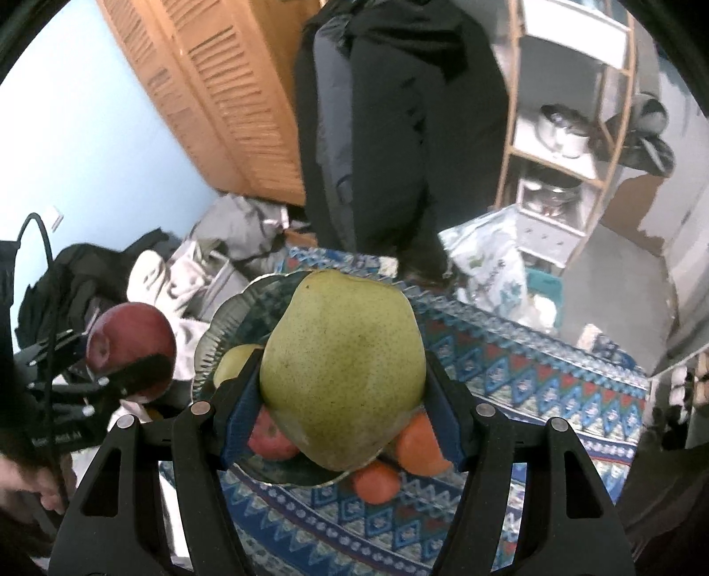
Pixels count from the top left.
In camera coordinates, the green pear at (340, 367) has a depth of 9cm.
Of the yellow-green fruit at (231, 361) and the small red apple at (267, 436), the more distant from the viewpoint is the yellow-green fruit.
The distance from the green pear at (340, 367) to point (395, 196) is 55cm.
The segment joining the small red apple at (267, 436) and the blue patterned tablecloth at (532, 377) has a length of 29cm.
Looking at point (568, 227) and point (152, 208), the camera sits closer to point (568, 227).
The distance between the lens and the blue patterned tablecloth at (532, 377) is 24cm.
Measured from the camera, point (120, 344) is 13cm away.
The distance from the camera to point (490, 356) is 27cm.
